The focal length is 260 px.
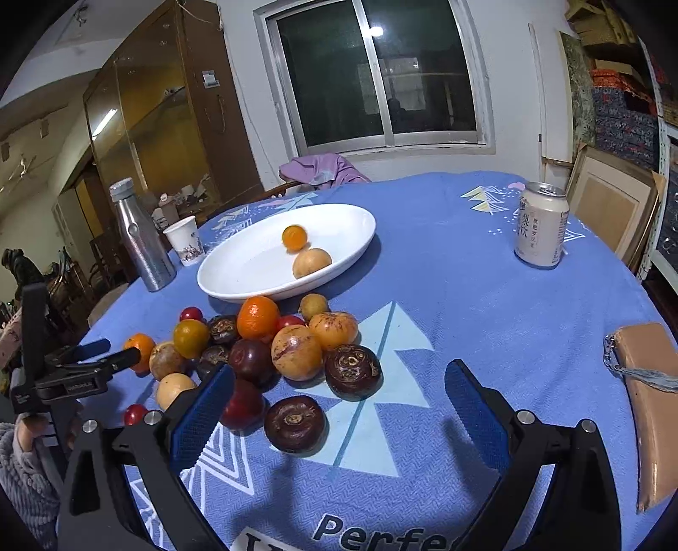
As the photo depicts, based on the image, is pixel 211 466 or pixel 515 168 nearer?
pixel 211 466

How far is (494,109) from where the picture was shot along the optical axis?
3.038 feet

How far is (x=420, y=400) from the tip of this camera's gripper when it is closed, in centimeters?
7.6

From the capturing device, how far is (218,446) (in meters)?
0.155

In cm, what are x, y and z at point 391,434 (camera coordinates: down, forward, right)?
(9.3, 14.7, 3.3)

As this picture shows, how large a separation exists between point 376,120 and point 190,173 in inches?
46.71

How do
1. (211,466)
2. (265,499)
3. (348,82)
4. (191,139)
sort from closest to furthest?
(265,499)
(211,466)
(191,139)
(348,82)

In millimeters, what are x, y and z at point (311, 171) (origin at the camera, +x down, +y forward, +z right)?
(-556, 1138, -136)

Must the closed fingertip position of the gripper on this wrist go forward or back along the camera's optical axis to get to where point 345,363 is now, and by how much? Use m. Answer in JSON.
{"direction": "forward", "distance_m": 0.049}

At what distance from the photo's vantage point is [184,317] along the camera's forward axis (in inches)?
10.43

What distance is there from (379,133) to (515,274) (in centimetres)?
138.4

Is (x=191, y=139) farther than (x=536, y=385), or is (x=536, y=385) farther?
(x=191, y=139)

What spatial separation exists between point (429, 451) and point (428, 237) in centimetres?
28.2

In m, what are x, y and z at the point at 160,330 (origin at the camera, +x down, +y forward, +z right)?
(0.057, 0.295, -0.248)

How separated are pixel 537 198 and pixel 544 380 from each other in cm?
18.8

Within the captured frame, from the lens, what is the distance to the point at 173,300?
35.7cm

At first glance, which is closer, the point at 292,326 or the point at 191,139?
the point at 292,326

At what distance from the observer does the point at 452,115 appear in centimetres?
111.1

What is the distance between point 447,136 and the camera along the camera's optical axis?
1.185 metres

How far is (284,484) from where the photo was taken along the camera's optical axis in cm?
12.9

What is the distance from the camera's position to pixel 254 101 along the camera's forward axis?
117.5 cm

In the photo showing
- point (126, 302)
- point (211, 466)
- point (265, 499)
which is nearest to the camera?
point (265, 499)

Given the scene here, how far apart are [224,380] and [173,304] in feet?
1.065

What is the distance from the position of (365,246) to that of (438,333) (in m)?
0.126

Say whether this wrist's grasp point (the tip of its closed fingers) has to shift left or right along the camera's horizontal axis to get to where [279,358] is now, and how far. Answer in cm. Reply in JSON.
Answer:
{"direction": "left", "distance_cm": 4.5}

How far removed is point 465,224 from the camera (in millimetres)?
354

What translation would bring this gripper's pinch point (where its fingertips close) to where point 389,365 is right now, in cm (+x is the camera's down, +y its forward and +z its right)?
(2.2, 6.5, 3.7)
